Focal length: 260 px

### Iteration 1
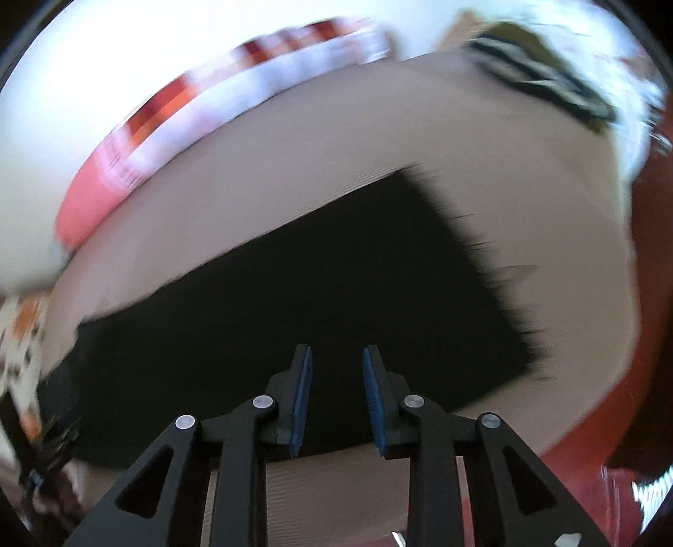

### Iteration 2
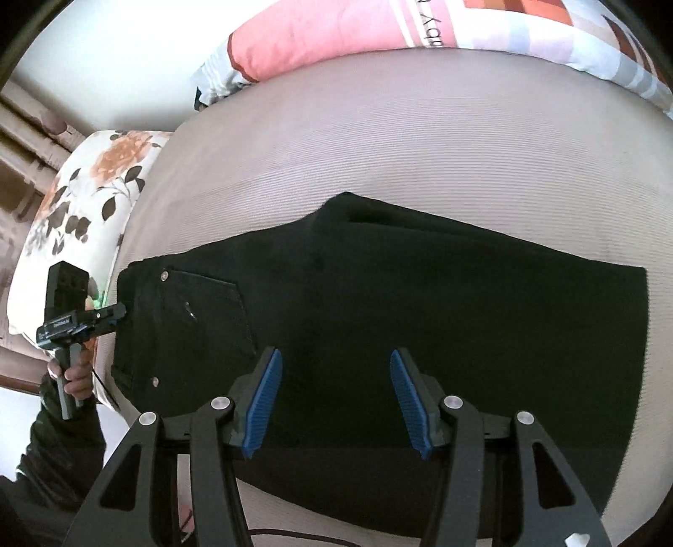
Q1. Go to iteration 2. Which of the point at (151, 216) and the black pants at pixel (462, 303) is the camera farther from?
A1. The point at (151, 216), it's more distant.

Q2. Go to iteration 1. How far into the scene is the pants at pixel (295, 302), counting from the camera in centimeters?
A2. The camera is 21.8 cm from the pants at pixel (295, 302).

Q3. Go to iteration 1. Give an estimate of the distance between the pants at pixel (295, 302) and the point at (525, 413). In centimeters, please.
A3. My estimate is 20.8 cm.

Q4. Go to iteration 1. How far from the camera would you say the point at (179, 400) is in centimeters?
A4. Around 20.3 cm.

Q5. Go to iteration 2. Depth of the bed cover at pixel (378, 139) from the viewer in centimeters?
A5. It's roughly 22.1 cm from the lens.

